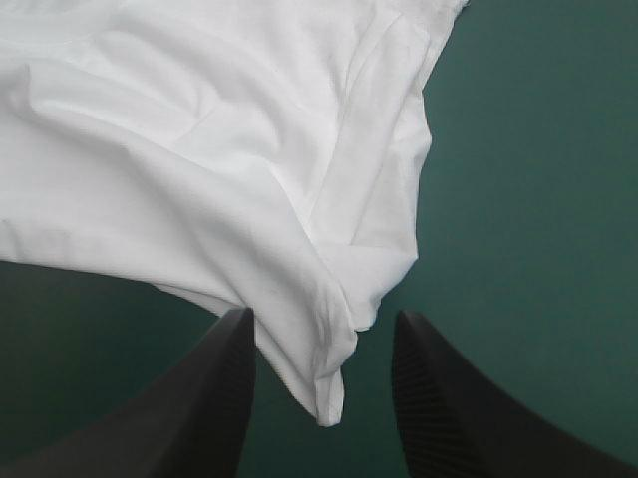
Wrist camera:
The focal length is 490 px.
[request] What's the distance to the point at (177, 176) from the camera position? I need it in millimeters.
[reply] about 298 mm
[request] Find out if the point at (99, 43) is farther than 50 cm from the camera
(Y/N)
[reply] N
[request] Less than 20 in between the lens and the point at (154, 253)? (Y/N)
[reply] Y
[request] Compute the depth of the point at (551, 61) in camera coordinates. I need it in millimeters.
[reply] about 323 mm
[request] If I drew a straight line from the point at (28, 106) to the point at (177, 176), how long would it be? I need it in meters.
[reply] about 0.135 m
